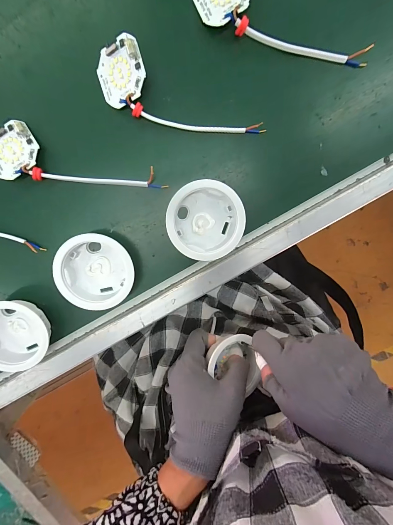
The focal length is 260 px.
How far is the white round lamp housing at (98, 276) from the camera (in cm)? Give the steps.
Endpoints: (52, 272), (134, 272)
True size ~ 8.1 cm
Size in the image = 134 - 52 = 82 px
Distance = focal length * true size / size in the image = 260 * 8.1 / 82 = 25.7 cm
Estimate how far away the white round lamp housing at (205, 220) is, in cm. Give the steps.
Endpoints: (205, 179), (205, 261)
True size ~ 7.9 cm
Size in the image = 261 - 179 = 82 px
Distance = focal length * true size / size in the image = 260 * 7.9 / 82 = 25.0 cm
